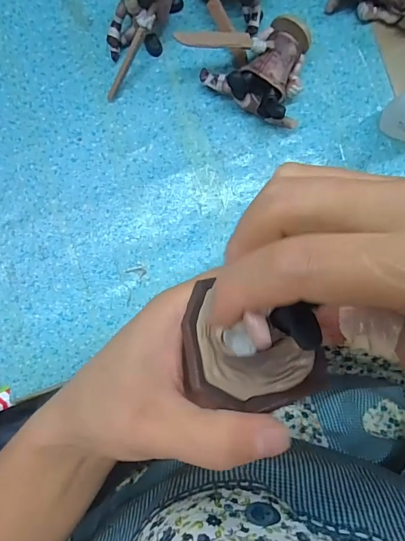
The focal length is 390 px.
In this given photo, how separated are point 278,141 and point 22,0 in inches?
7.49

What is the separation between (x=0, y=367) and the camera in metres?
0.249

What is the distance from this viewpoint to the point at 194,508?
0.187m

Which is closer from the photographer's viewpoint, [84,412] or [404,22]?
[84,412]

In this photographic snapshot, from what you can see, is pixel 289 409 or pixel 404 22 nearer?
pixel 404 22

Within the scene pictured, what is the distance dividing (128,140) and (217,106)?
0.062 metres

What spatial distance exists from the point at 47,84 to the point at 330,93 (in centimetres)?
18.5

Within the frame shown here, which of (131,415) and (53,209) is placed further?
(53,209)

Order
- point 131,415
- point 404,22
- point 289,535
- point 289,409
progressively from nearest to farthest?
point 131,415
point 289,535
point 404,22
point 289,409

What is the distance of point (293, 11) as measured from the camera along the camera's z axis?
0.834 ft

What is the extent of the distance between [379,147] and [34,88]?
0.229m

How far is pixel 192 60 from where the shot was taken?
0.252 meters

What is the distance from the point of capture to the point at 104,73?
9.89 inches

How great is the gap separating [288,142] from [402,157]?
7.6 cm

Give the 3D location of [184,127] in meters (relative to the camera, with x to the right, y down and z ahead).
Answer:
(-0.012, -0.093, 0.252)

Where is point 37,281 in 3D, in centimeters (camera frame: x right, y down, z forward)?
(-10.7, 0.7, 24.9)

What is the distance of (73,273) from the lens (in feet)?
0.819

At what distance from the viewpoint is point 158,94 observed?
0.825 feet

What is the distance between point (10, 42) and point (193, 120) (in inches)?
5.08

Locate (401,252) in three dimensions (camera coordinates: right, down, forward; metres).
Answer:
(0.051, -0.005, 0.100)

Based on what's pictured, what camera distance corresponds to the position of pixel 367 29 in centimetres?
25.4

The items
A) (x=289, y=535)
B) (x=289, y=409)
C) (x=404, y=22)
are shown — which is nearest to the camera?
(x=289, y=535)

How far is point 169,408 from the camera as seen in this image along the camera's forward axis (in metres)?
0.149
